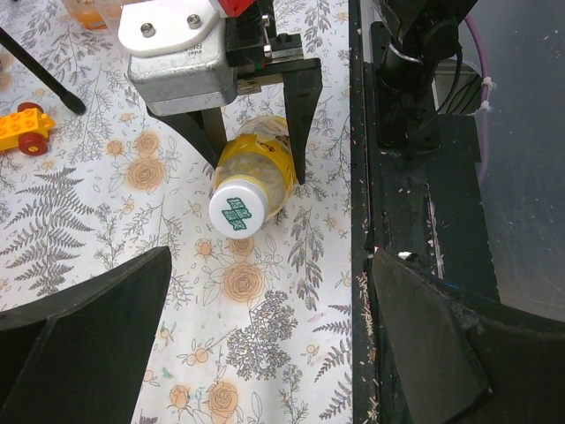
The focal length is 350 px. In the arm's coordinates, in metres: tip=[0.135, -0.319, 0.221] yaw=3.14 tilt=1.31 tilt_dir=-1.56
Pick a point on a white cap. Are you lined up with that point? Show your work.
White cap: at (238, 209)
Going straight down, the gripper lands at: (281, 321)
Gap right in the image ≈ -0.018 m
Gap up in the image ≈ 0.030 m
Image right, in the arm's axes = (cos(yaw), sin(yaw)) = (cos(3.14), sin(3.14)) = (-1.000, 0.002)
Image up, in the arm's axes = (-sin(yaw), cos(yaw)) = (-0.002, -1.000)
Move = gap right * image right + gap up * image up = -0.018 * (-1.000, 0.002) + 0.030 * (-0.002, -1.000) = (0.018, -0.030) m
Target = tip + move = (0.135, -0.319) + (0.018, -0.030) = (0.153, -0.349) m
Length of the move = sqrt(0.018^2 + (-0.030)^2) = 0.035 m
Lined up (within 0.02 m)? 0.035 >= 0.02, so no
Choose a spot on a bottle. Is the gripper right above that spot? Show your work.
Bottle: at (250, 163)
Going straight down, the gripper lands at: (281, 321)
Gap right in the image ≈ -0.016 m
Gap up in the image ≈ 0.070 m
Image right, in the arm's axes = (cos(yaw), sin(yaw)) = (cos(3.14), sin(3.14)) = (-1.000, 0.002)
Image up, in the arm's axes = (-sin(yaw), cos(yaw)) = (-0.002, -1.000)
Move = gap right * image right + gap up * image up = -0.016 * (-1.000, 0.002) + 0.070 * (-0.002, -1.000) = (0.016, -0.070) m
Target = tip + move = (0.135, -0.319) + (0.016, -0.070) = (0.151, -0.389) m
Length of the move = sqrt(0.016^2 + (-0.070)^2) = 0.072 m
Lined up (within 0.02 m)? 0.072 >= 0.02, so no
